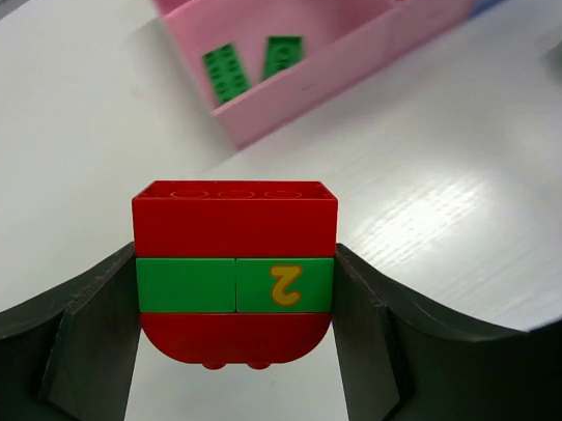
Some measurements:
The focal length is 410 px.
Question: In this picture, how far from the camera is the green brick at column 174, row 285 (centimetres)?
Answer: 12.6

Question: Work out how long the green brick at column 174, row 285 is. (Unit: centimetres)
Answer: 3.0

